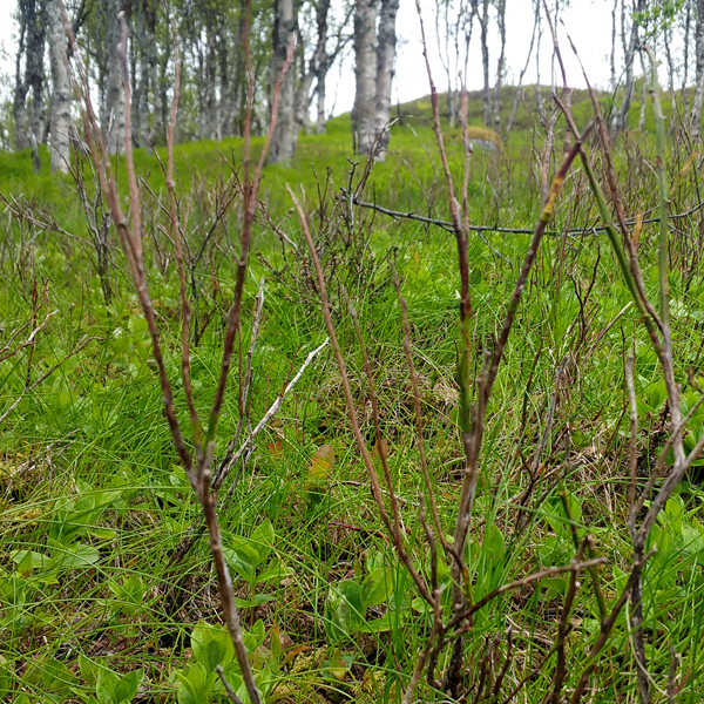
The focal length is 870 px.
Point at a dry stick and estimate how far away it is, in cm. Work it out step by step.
Pixel: (353, 414)
Edge pixels: (289, 189), (426, 603)
Span in the image = √((426 - 289)² + (603 - 189)²) = 436 px
True span ≈ 22.0 cm
Depth = focal length × true span / span in the image = 870 × 22.0 / 436 = 43.9 cm
